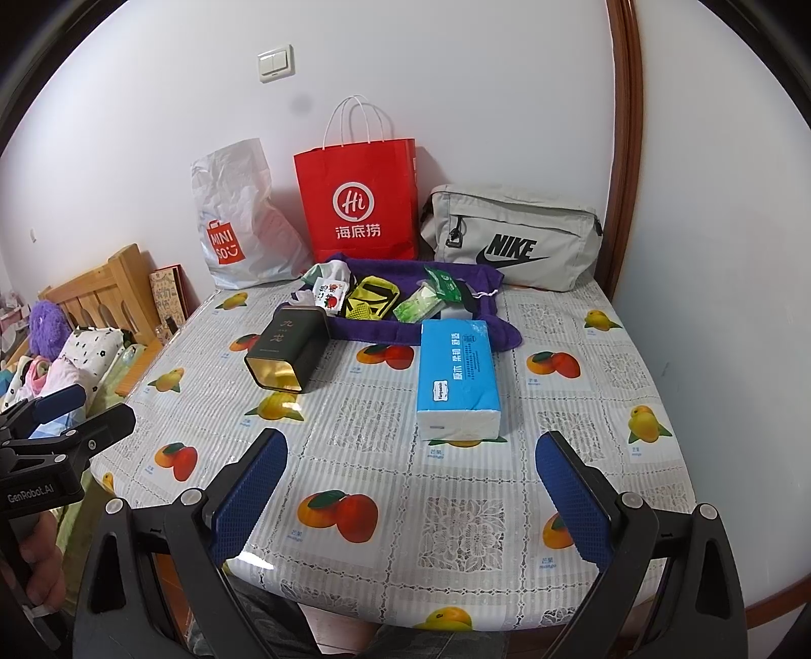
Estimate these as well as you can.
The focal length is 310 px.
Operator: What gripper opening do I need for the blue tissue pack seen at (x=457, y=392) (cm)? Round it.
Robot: Roughly 8 cm.
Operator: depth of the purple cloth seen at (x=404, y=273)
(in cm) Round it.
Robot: Its depth is about 61 cm.
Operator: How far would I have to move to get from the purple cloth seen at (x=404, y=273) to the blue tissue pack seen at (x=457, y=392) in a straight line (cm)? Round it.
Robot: The distance is about 36 cm.
